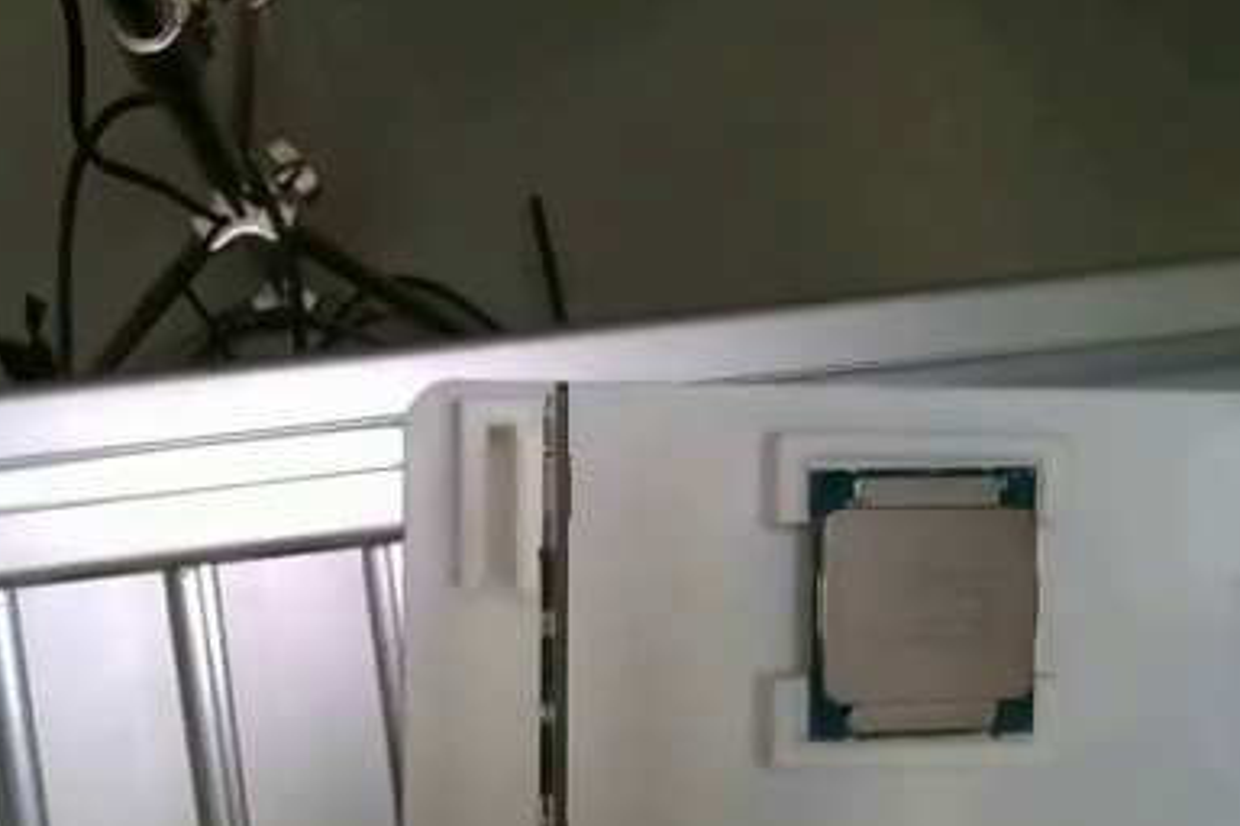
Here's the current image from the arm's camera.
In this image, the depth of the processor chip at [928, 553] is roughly 0.242 metres.
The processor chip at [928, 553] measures 0.044 metres across.
